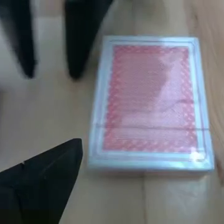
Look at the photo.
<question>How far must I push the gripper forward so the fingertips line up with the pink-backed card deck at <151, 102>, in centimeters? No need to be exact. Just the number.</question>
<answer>2</answer>
